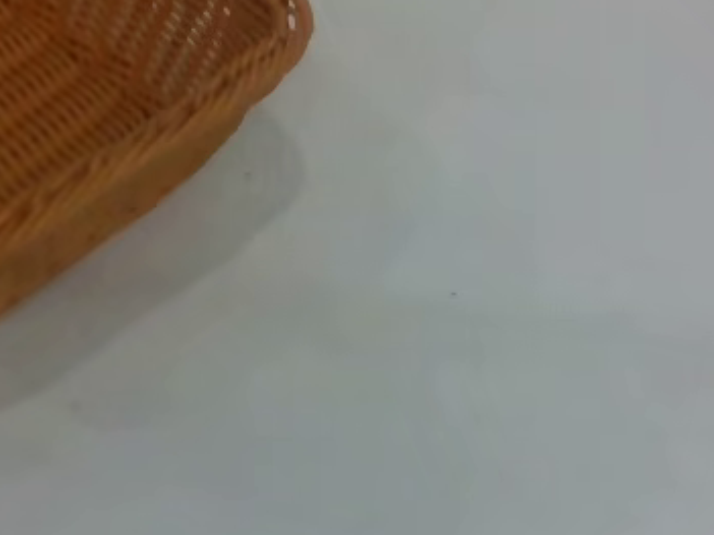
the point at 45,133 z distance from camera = 51.3 centimeters.
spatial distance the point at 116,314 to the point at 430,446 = 13.3 centimeters.
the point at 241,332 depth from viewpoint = 49.0 centimeters.
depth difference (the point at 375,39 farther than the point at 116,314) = 10.6 centimeters.
